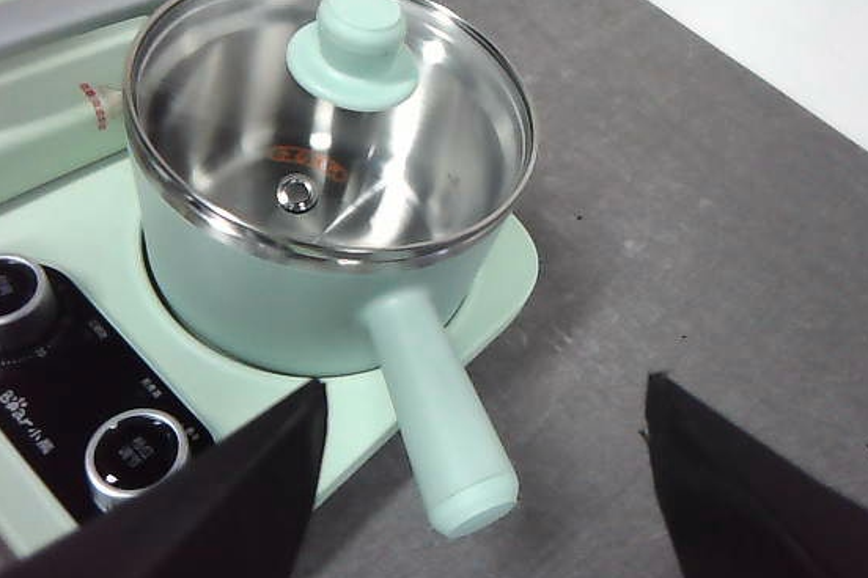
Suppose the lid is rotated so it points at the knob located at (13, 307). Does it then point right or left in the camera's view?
left

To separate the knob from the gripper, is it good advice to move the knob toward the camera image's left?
yes

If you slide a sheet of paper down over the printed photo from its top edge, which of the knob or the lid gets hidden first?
the lid

